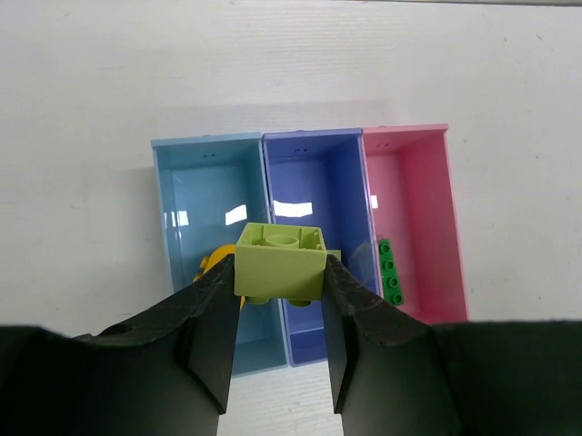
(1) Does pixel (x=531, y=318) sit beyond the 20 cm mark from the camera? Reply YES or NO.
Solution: YES.
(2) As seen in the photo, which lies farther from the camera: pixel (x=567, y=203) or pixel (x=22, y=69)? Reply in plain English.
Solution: Of pixel (x=567, y=203) and pixel (x=22, y=69), the one with the larger depth is pixel (x=567, y=203).
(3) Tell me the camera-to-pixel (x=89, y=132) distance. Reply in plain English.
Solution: Pixel (x=89, y=132) is at a depth of 29.4 cm.
